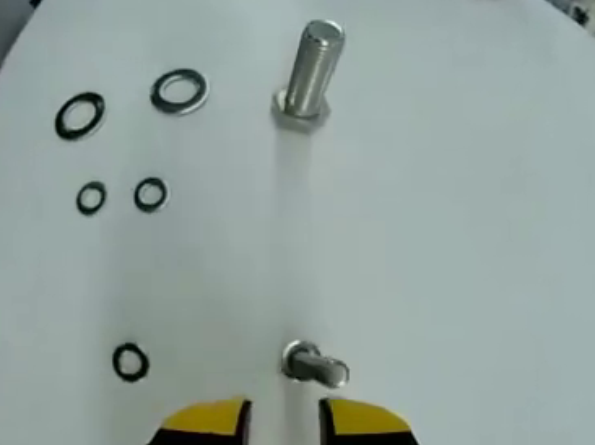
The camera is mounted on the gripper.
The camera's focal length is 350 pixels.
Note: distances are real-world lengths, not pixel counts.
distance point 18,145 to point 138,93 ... 8.7 centimeters
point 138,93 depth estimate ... 18.5 centimeters
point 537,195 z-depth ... 22.4 centimeters
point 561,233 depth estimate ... 21.9 centimeters
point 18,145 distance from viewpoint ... 16.0 centimeters
